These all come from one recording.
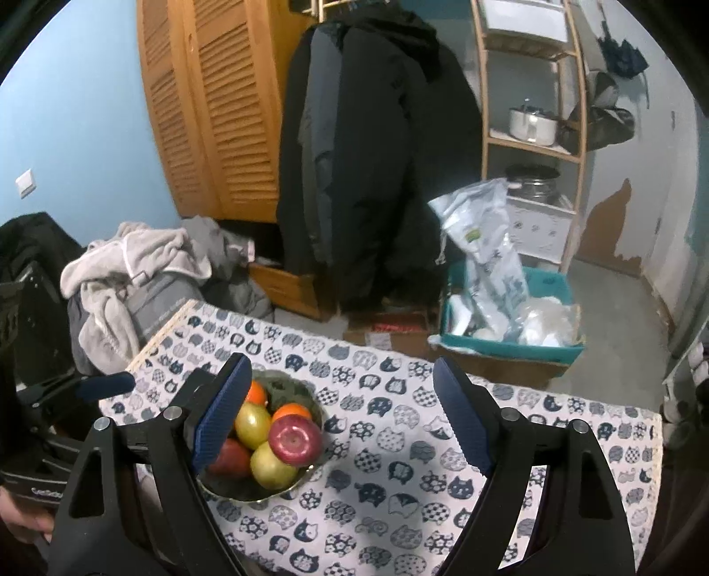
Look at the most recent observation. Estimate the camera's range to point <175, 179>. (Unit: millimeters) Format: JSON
{"value_mm": 979}
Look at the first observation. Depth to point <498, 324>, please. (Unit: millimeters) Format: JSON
{"value_mm": 538}
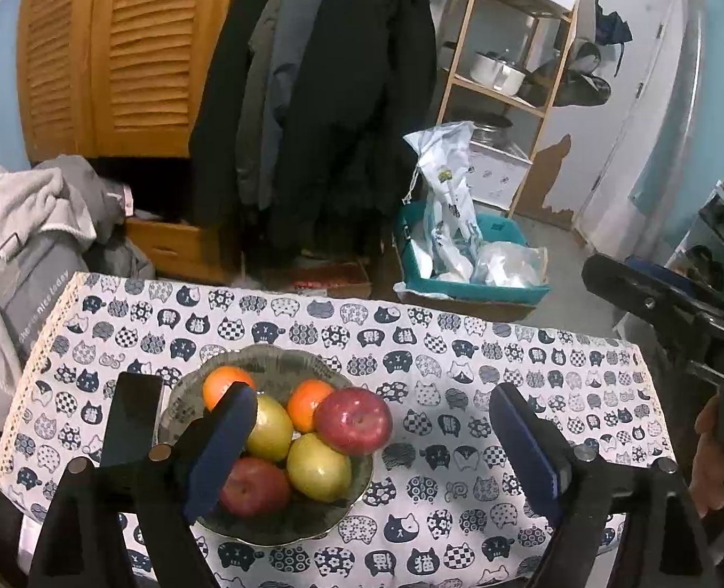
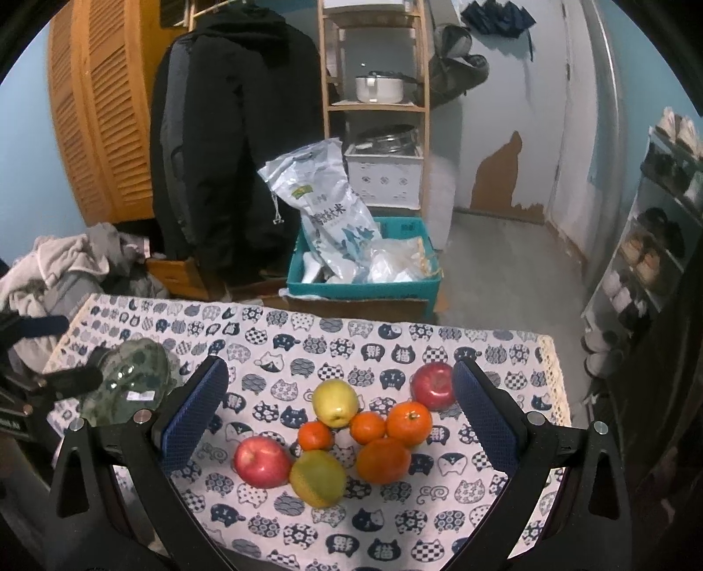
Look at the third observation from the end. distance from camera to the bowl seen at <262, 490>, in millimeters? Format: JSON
{"value_mm": 294}
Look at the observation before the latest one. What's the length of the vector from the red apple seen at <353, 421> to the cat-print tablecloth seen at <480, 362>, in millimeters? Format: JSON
{"value_mm": 276}
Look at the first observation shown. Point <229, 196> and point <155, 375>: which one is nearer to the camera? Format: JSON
{"value": "point <155, 375>"}
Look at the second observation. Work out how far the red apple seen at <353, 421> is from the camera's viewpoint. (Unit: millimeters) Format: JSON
{"value_mm": 289}
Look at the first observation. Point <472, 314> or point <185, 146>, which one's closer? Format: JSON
{"value": "point <472, 314>"}
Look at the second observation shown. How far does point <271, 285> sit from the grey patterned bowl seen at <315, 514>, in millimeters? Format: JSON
{"value_mm": 689}
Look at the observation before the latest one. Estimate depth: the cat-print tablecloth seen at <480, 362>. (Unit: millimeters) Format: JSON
{"value_mm": 485}
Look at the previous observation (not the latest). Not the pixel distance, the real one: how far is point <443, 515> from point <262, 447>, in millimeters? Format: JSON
{"value_mm": 212}
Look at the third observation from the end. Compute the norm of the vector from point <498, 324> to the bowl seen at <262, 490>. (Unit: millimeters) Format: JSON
{"value_mm": 558}
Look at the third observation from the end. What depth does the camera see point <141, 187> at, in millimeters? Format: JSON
{"value_mm": 913}
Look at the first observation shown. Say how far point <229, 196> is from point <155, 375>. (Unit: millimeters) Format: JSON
{"value_mm": 656}
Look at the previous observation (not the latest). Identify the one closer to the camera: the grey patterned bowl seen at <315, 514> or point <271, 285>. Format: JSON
{"value": "grey patterned bowl seen at <315, 514>"}
